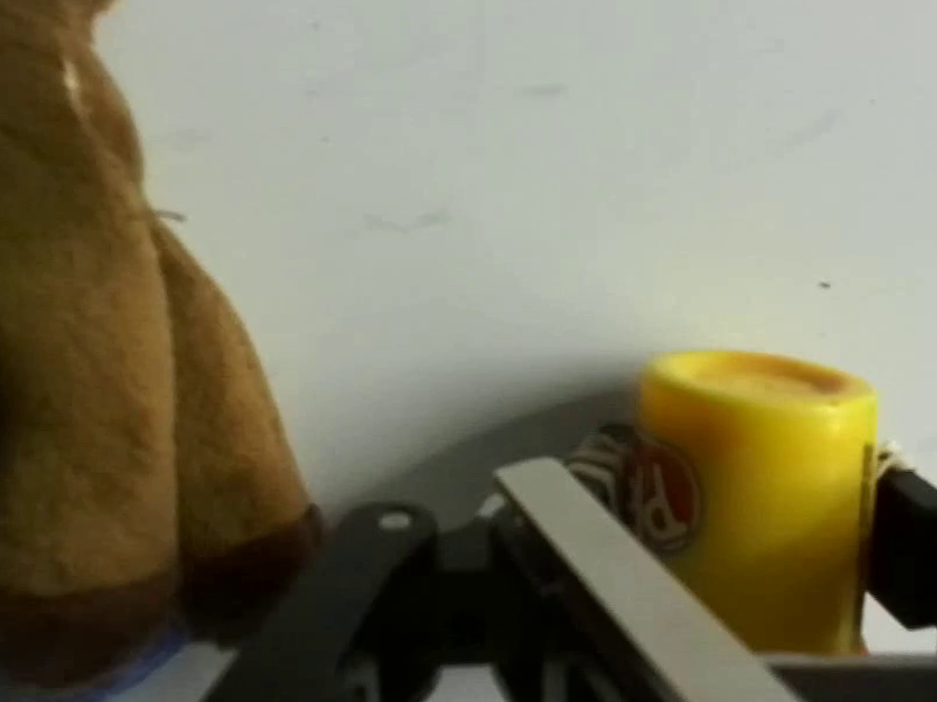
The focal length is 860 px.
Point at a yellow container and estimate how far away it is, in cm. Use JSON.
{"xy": [764, 506], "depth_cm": 12.8}
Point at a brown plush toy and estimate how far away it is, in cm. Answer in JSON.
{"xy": [46, 273], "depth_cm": 11.4}
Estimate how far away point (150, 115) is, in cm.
14.9
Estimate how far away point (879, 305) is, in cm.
16.4
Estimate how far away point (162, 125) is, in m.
0.150
